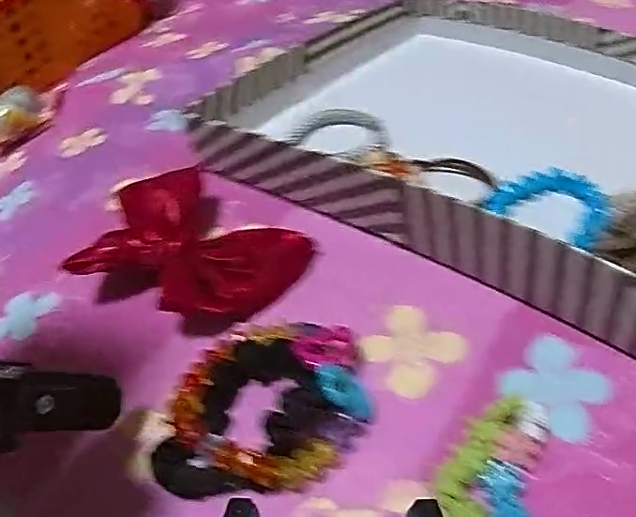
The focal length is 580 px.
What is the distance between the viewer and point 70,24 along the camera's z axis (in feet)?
1.79

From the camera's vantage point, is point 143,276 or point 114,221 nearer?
point 143,276

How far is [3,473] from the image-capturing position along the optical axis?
191 millimetres

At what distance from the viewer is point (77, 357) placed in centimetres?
23.2

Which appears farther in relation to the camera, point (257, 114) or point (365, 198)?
point (257, 114)

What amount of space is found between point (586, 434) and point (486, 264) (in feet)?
0.24

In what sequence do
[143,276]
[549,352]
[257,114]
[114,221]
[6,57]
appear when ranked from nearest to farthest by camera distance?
[549,352] < [143,276] < [114,221] < [257,114] < [6,57]

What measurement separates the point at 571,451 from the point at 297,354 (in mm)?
95

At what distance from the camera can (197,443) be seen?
0.17 metres

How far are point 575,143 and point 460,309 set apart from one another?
0.14 m

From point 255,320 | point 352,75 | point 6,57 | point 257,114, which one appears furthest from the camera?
point 6,57

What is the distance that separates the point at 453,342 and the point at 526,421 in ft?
0.15

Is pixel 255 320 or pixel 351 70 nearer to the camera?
pixel 255 320

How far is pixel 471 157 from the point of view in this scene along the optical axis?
0.29 meters

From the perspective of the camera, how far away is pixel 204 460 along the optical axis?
0.553 feet

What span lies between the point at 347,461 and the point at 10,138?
1.327ft

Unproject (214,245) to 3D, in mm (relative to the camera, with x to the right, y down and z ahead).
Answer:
(-44, -6, 247)

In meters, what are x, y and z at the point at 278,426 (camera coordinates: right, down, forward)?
(-0.012, 0.051, 0.170)

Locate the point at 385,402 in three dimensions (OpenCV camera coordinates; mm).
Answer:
(23, 48, 188)

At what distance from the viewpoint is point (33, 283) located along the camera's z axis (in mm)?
281

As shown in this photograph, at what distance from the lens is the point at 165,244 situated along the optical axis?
24.5 centimetres

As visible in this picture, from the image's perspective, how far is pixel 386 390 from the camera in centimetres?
19.2

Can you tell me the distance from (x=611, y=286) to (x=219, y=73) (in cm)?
34.4
